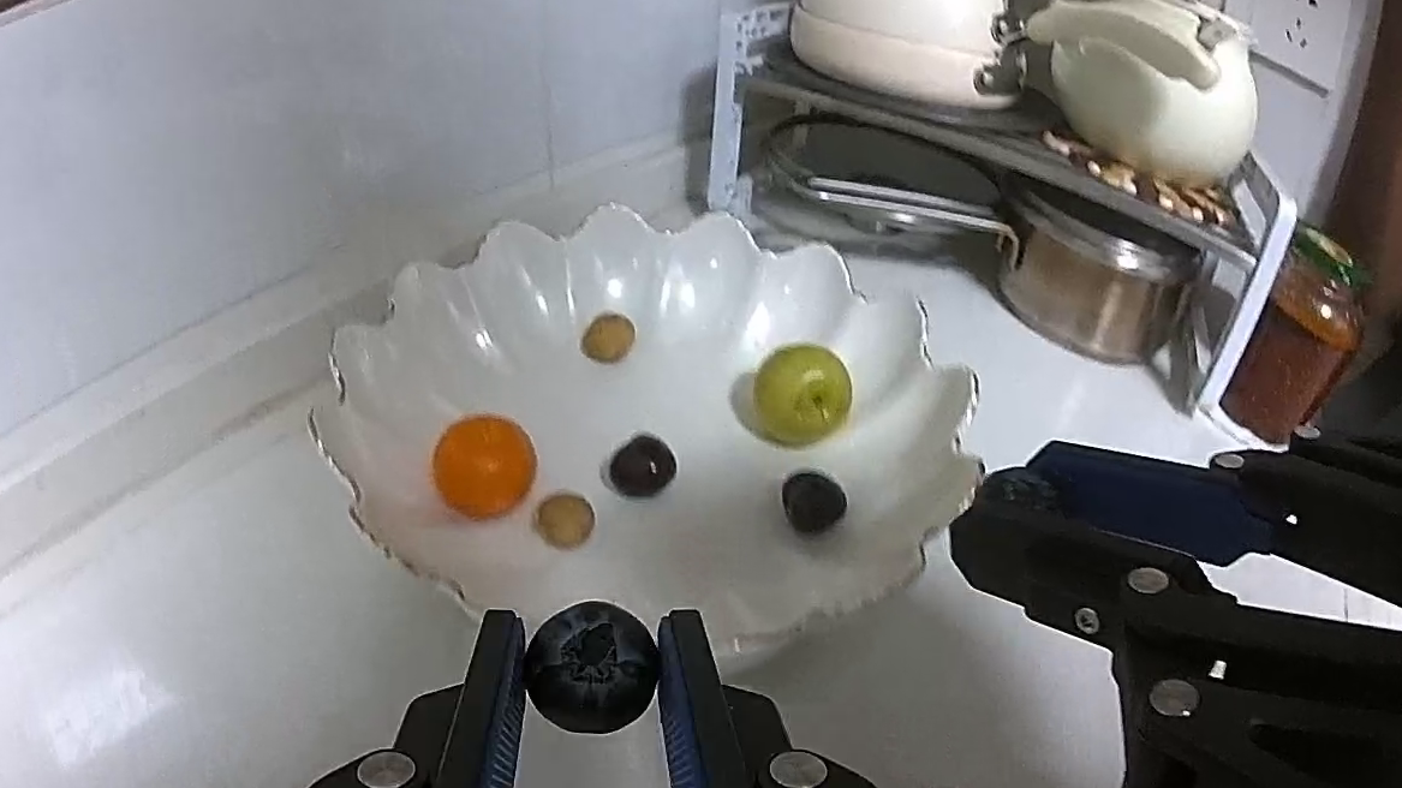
Prompt: If both were the same real size, which would look smaller in the photo: the orange fruit at (484, 463) or the dark blueberry?
(A) the dark blueberry
(B) the orange fruit
Response: B

Prompt: Does the orange fruit at (484, 463) appear somewhere other than left of the photo's centre?
(A) no
(B) yes
Response: A

Prompt: Say someone nudges the orange fruit at (484, 463) straight away from the middle of the picture. Would it slide left or right?
(A) right
(B) left
Response: B

Prompt: Were the two exactly the same model, which would appear bigger in this gripper's view, the orange fruit at (484, 463) or the dark blueberry?
(A) the orange fruit
(B) the dark blueberry
Response: B

Prompt: If the robot finishes with the green fruit at (803, 393) and moves on to the dark blueberry, is its sideways motion in the image to the right or left?
(A) left
(B) right
Response: A

Prompt: In standard image pixel coordinates, would the check x(the green fruit at (803, 393)) < x(the dark blueberry) pass?
(A) no
(B) yes
Response: A

